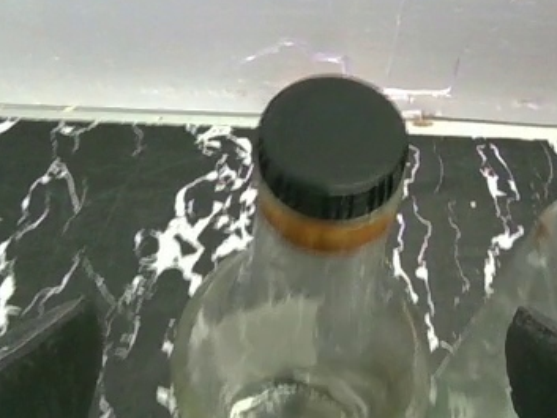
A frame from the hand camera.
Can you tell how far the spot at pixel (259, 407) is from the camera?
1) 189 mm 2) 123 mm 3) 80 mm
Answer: 1)
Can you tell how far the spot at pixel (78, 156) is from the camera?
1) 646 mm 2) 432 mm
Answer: 2)
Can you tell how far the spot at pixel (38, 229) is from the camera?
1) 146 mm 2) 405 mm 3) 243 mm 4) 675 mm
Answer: 2)
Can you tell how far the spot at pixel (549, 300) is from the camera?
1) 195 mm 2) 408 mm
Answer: 1)
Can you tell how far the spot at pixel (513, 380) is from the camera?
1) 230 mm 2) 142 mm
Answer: 2)
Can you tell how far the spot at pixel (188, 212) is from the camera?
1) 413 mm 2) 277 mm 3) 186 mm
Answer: 1)
